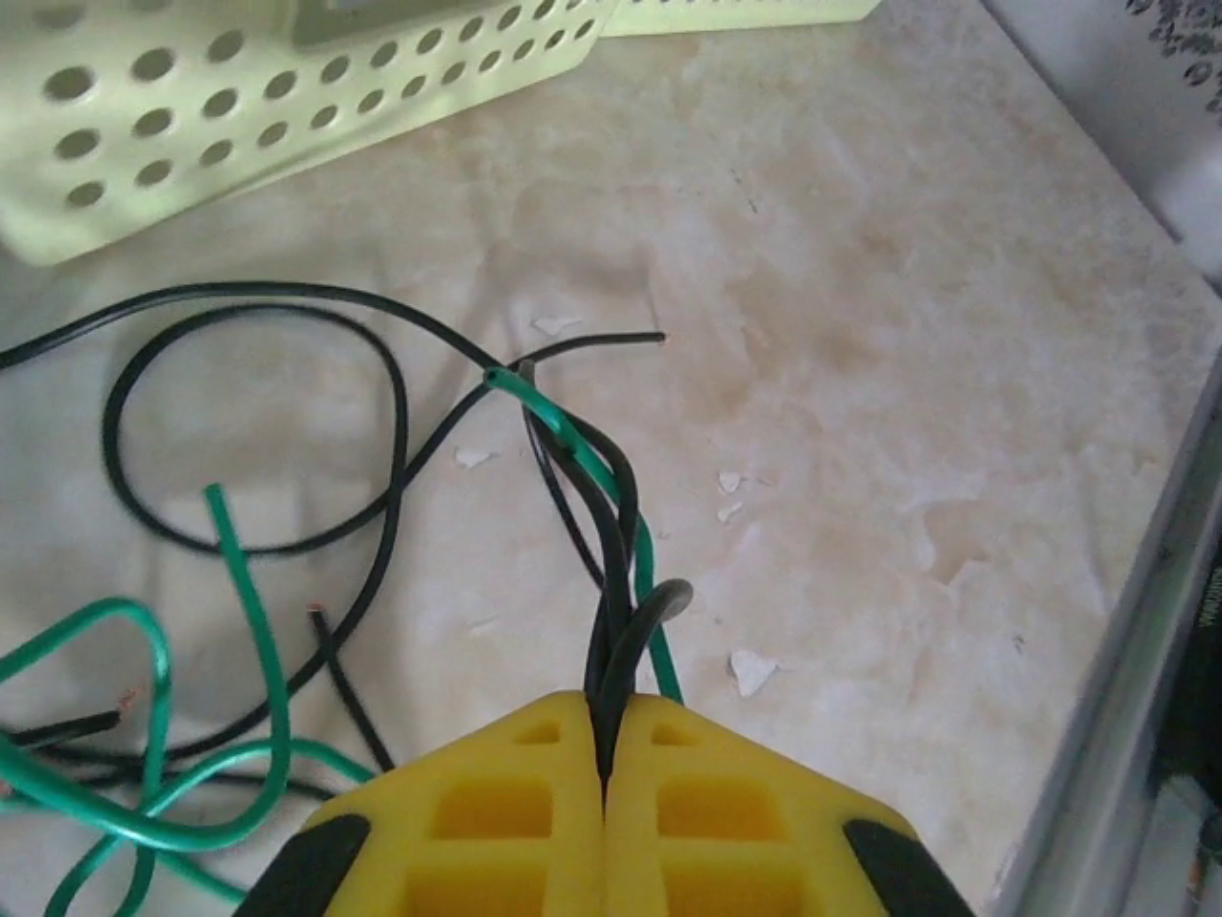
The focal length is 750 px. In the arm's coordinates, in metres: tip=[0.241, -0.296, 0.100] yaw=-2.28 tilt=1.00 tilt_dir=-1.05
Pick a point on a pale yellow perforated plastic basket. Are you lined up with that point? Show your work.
Pale yellow perforated plastic basket: pixel (146, 109)
Spot straight below the gripper: (420, 779)
Offset right in the picture ~ -0.079 m
Offset up in the picture ~ 0.112 m
Picture right, in the arm's axes = (cos(yaw), sin(yaw)) = (cos(-2.28), sin(-2.28)) = (-0.651, -0.759)
Picture up, in the arm's axes = (-sin(yaw), cos(yaw)) = (0.759, -0.651)
Move = offset right * picture right + offset up * picture up = -0.079 * (-0.651, -0.759) + 0.112 * (0.759, -0.651) = (0.136, -0.013) m
Target = tip + move = (0.241, -0.296) + (0.136, -0.013) = (0.377, -0.309) m
Distance to move = sqrt(0.136**2 + (-0.013)**2) = 0.137 m
Lined up (within 0.02 m)? 0.137 >= 0.02, so no
